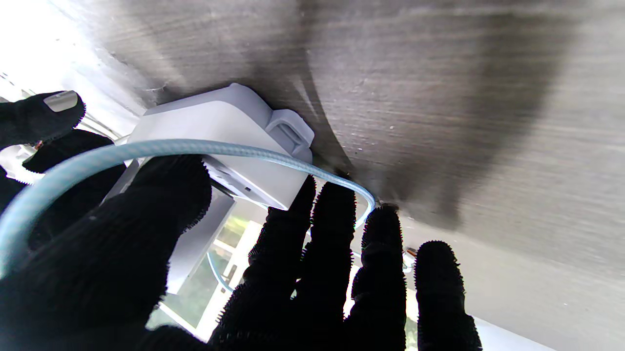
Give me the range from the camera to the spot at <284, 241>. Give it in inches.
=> 4.7 inches
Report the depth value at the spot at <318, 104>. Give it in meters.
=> 0.082 meters
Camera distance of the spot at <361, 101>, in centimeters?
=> 7.2 centimeters
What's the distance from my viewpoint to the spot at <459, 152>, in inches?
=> 2.9 inches
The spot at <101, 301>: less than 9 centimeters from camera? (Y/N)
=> Y
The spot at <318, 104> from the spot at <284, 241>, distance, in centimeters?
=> 6.4 centimeters
